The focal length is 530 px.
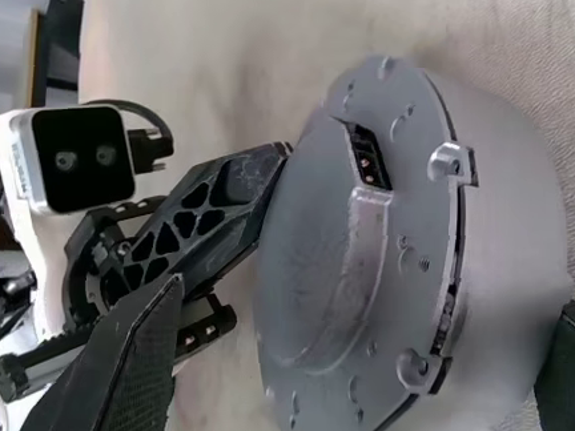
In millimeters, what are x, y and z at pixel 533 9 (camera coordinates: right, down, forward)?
(57, -47, 122)

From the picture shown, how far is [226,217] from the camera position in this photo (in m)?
0.140

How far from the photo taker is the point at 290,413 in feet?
0.372

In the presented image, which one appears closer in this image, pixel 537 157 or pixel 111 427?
pixel 111 427

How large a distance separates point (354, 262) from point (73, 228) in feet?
0.457

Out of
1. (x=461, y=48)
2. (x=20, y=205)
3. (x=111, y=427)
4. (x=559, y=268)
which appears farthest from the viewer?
(x=20, y=205)

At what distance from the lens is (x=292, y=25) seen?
0.694ft

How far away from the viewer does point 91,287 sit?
0.564ft

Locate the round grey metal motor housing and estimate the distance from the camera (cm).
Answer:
(501, 295), 8.0 cm

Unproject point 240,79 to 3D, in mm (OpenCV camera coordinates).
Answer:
(-22, -64, 247)

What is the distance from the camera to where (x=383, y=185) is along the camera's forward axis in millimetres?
94

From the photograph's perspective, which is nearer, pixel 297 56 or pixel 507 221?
pixel 507 221

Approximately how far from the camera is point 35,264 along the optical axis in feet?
0.615

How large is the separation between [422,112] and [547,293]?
3.6 centimetres

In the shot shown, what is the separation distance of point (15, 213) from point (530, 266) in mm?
176

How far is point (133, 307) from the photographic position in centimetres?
8.6

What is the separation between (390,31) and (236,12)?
0.385 feet

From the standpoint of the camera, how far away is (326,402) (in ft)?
0.329
